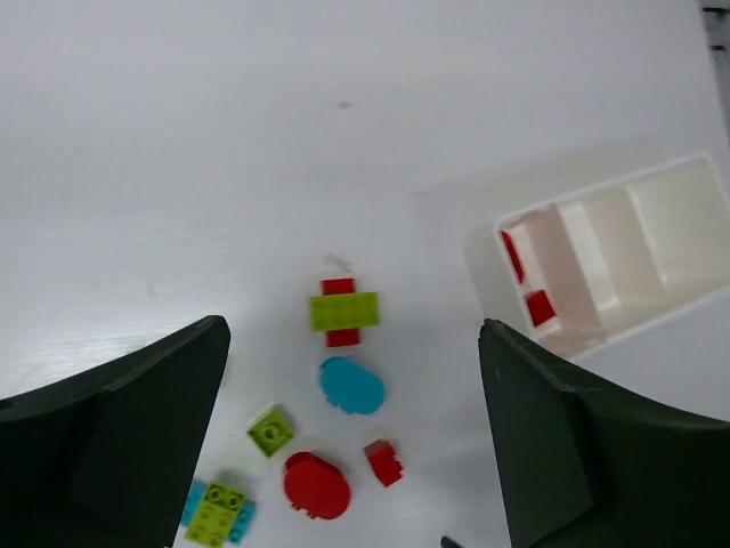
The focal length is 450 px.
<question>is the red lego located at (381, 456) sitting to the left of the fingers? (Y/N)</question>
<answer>N.</answer>
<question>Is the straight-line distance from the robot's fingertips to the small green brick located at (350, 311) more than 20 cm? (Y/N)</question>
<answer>Y.</answer>
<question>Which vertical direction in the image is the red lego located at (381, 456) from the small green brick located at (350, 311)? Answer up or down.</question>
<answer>Down.</answer>
